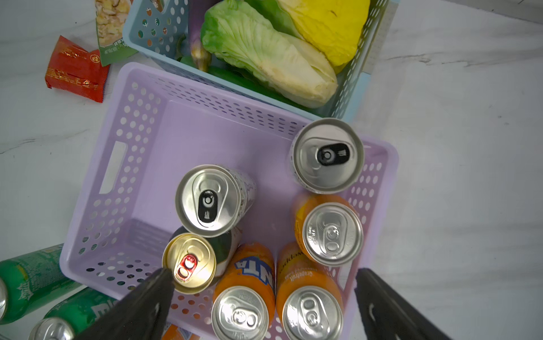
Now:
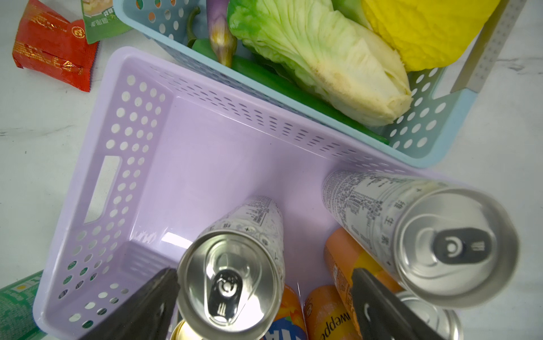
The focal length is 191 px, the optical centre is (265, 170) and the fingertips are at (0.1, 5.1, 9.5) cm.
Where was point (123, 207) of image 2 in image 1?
[128, 187]
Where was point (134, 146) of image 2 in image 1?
[137, 136]
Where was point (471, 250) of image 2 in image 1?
[338, 155]
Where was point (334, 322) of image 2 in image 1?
[292, 256]
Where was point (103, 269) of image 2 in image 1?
[112, 239]
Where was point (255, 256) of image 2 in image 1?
[224, 179]
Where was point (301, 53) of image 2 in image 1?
[250, 57]
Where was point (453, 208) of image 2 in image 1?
[327, 132]
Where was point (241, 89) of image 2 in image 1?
[212, 85]
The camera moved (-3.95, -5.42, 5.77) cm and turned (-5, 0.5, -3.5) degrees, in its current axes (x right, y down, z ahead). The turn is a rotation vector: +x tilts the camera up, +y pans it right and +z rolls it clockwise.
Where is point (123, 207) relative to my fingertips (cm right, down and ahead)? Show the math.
In image 1: (128, 187)
Lens distortion: small
Without the rotation = (128, 187) rotated by (5, -0.5, 3.5) degrees = (125, 162)
Disparity in y = 162 − 207 = -45 px
Pixels from centre = 162 − 170 = -8 px
Depth = (focal length × move down − pixels from centre × move ahead) / disparity = (191 × (-5.42) − (-8) × 5.77) / (-45) = (-1035.22 − (-46.16)) / (-45) = -989.06 / (-45) = 22.0 cm
Right of the camera ≈ -16.4 cm
Down from the camera ≈ 4.1 cm
From the fingertips = (right, down, depth) − fingertips = (-16.4, 4.1, 22.0) − (0.1, 5.1, 9.5) = (-16.5, -1.0, 12.5) cm
Between the fingers? no
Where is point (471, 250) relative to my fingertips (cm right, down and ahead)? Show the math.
In image 1: (338, 155)
Lens distortion: small
Without the rotation = (338, 155) rotated by (5, -0.5, 3.5) degrees = (338, 143)
Disparity in x = 338 − 471 = -133 px
Pixels from centre = 338 − 265 = 73 px
Depth = (focal length × move right − pixels from centre × move ahead) / disparity = (191 × (-3.95) − 73 × 5.77) / (-133) = (-754.45 − 421.21) / (-133) = -1175.66 / (-133) = 8.8 cm
Right of the camera ≈ 9.5 cm
Down from the camera ≈ 3.5 cm
From the fingertips = (right, down, depth) − fingertips = (9.5, 3.5, 8.8) − (0.1, 5.1, 9.5) = (9.4, -1.6, -0.7) cm
Between the fingers? no
